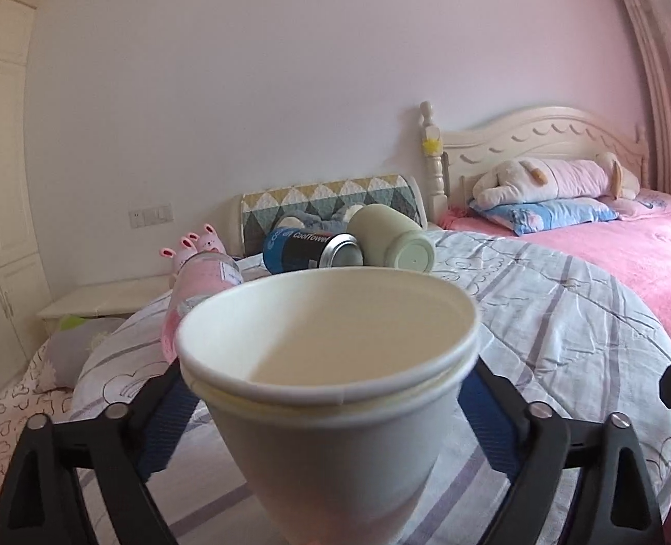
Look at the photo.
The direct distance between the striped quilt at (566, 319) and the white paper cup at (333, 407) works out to 9 inches.
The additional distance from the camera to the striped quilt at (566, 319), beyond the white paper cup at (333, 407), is 6 inches.
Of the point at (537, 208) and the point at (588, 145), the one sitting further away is the point at (588, 145).
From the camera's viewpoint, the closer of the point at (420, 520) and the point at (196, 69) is the point at (420, 520).
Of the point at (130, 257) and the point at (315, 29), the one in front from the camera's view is the point at (315, 29).
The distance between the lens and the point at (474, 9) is 41 inches.
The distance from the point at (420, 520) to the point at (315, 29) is 59 inches.
